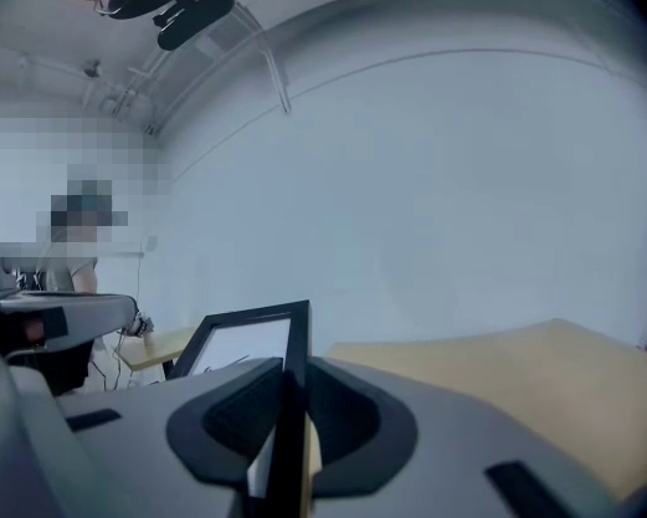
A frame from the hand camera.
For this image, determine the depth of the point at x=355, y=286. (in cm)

62.6 cm from the camera.

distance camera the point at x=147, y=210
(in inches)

Roughly 44.7 in.

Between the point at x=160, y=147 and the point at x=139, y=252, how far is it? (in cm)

About 98.8 cm, straight-line.

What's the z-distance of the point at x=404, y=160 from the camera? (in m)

About 0.580 m from the camera.

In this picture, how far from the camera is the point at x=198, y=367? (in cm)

10.7 cm, roughly.

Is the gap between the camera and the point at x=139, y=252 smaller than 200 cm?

Yes

